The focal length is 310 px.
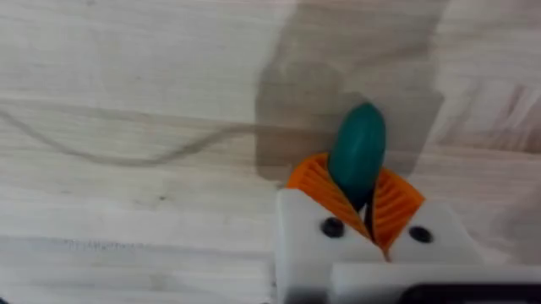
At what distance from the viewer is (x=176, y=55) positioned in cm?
15.5

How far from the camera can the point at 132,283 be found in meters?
0.312

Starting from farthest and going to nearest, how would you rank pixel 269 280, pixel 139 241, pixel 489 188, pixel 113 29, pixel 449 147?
pixel 269 280, pixel 139 241, pixel 489 188, pixel 449 147, pixel 113 29

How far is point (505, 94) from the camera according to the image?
17.2 cm

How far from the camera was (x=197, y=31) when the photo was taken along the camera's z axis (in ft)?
0.486

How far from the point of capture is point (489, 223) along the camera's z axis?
250 millimetres

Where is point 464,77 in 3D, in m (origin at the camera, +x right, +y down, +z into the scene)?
(0.105, -0.042, 0.165)

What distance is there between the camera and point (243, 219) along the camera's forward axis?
243mm

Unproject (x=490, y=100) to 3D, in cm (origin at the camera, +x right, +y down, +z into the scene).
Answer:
(12.6, -3.1, 17.4)

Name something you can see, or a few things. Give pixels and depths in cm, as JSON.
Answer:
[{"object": "vegetable", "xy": [359, 147], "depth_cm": 17.4}]

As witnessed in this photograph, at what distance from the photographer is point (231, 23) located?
0.146 metres

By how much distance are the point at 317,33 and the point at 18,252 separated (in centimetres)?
30.9

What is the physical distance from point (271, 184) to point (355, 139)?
0.070 meters

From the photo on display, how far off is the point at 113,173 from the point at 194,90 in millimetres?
89

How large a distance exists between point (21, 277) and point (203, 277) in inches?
6.97

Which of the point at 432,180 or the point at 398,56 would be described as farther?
the point at 432,180

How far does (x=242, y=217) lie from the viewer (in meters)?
0.242
